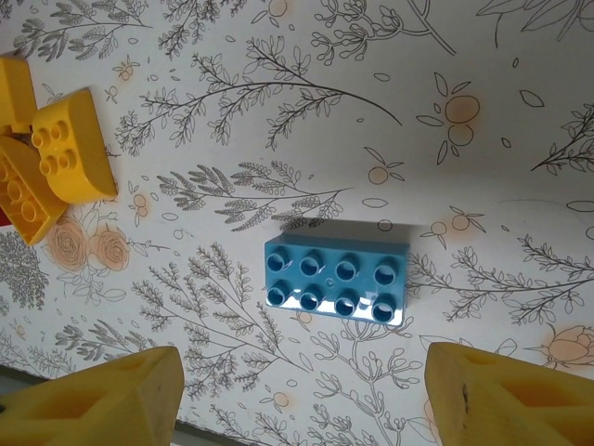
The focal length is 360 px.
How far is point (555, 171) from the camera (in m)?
0.14
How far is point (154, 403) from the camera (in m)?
0.08
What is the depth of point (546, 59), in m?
0.13
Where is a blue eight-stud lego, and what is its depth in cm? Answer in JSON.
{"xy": [336, 277], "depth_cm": 15.7}
